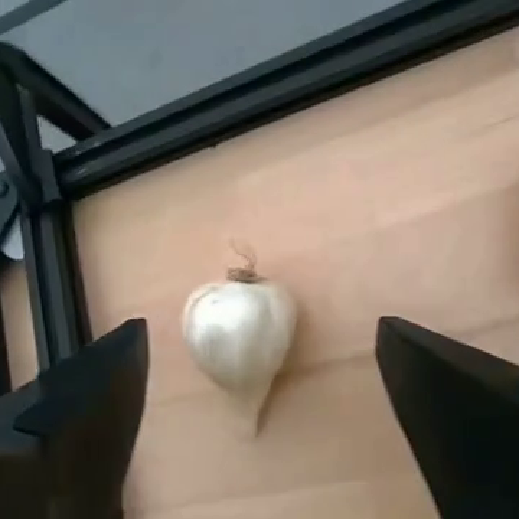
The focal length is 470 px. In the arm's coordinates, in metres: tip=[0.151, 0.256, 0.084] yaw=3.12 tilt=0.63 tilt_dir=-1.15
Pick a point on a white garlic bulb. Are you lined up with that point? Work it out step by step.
White garlic bulb: pixel (238, 330)
Where the gripper would land if lowered vertically: (309, 354)
Error right in the picture ~ -0.020 m
Error up in the picture ~ 0.009 m
Picture right, in the arm's axes = (cos(yaw), sin(yaw)) = (cos(3.12), sin(3.12)) = (-1.000, 0.022)
Picture up, in the arm's axes = (-sin(yaw), cos(yaw)) = (-0.022, -1.000)
Move = error right * picture right + error up * picture up = -0.020 * (-1.000, 0.022) + 0.009 * (-0.022, -1.000) = (0.020, -0.009) m
Target = tip + move = (0.151, 0.256) + (0.020, -0.009) = (0.171, 0.247) m
Length of the move = sqrt(0.020**2 + (-0.009)**2) = 0.022 m
Lined up (within 0.02 m)? 0.022 >= 0.02, so no
